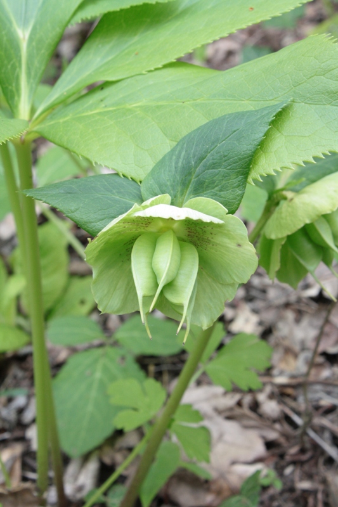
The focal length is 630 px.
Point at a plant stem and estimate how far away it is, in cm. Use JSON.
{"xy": [38, 329], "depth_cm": 29.7}
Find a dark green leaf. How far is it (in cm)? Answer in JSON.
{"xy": [211, 160], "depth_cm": 20.4}
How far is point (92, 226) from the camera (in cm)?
20.2
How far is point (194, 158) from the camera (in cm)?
20.6
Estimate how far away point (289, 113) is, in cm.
20.8
